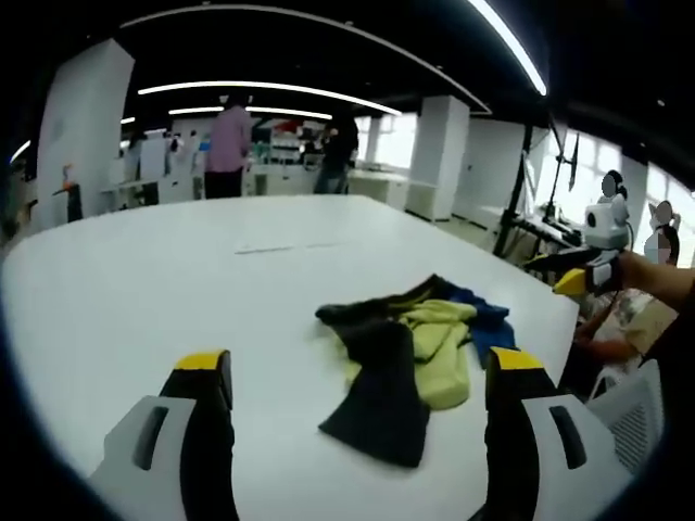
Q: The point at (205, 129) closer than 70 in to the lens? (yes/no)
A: no
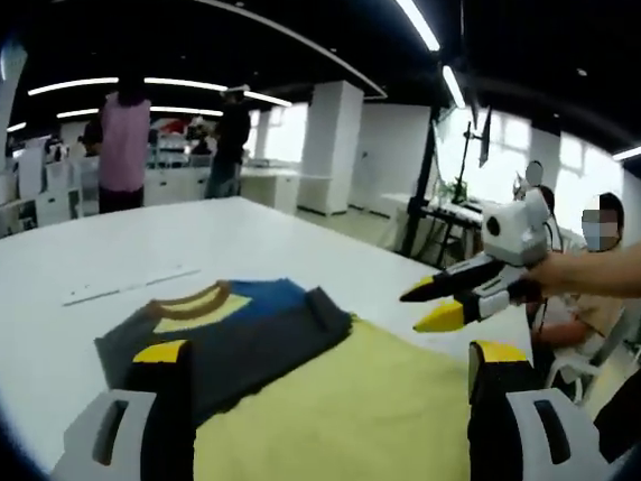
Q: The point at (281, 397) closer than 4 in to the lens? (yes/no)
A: no
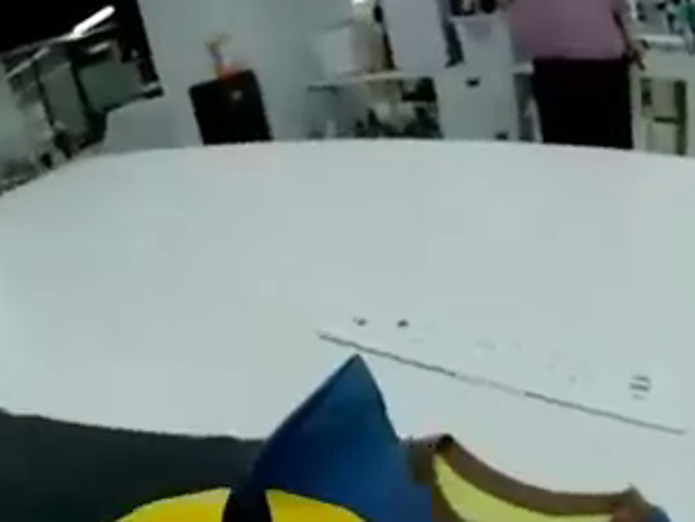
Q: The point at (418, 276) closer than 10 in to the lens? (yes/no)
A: no
